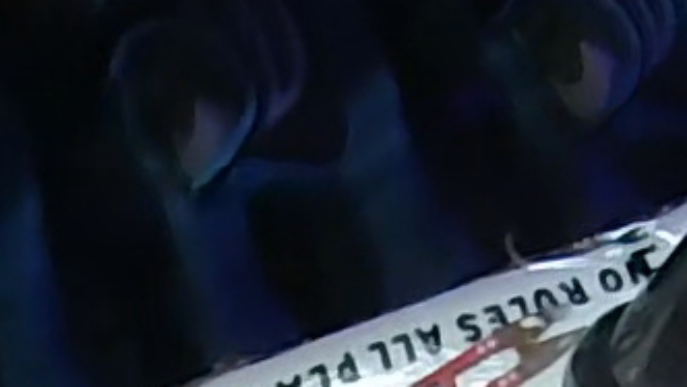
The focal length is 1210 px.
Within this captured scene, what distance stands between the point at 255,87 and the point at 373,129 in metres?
0.07

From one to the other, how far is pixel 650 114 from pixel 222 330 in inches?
9.90

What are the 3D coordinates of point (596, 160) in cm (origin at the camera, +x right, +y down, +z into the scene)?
(12.8, -1.7, 60.7)

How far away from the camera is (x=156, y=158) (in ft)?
2.01

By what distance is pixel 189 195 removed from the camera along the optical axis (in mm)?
602

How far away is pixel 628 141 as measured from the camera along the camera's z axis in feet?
2.05

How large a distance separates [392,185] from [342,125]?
40 millimetres

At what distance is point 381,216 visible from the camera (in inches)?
24.39

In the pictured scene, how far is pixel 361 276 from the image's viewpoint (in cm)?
60.6

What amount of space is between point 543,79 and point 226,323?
0.689 ft

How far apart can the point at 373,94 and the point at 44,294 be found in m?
0.19

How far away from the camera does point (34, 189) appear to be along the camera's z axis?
2.034ft

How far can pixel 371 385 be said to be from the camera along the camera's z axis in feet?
1.63

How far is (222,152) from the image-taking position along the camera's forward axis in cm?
59.1

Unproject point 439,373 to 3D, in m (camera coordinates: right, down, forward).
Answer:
(0.040, 0.075, 0.500)

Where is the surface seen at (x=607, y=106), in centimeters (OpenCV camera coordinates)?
(13.2, -4.3, 60.1)

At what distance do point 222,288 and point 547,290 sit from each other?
158 mm

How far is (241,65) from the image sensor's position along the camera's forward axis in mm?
604
